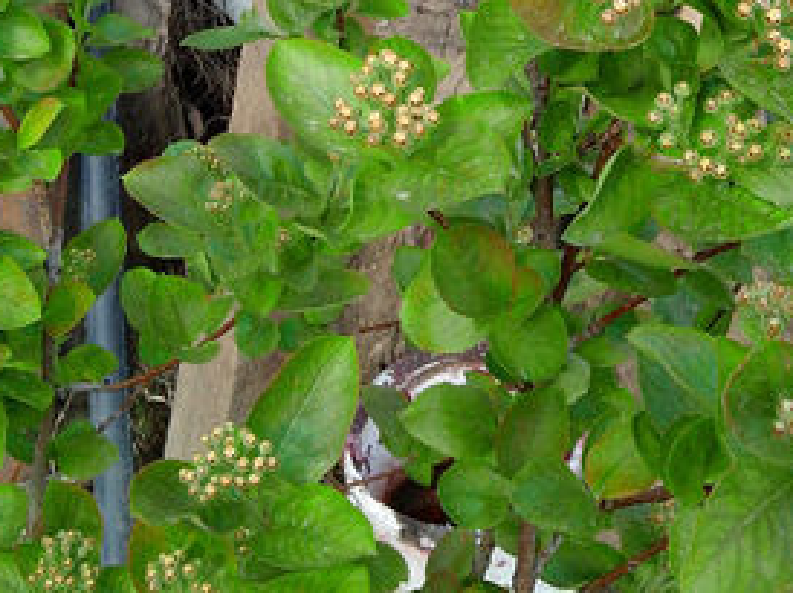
1. how far between the thin branch at (163, 365) and the black hose at (102, 172)
[meters] A rough figure will do.
about 0.6 metres
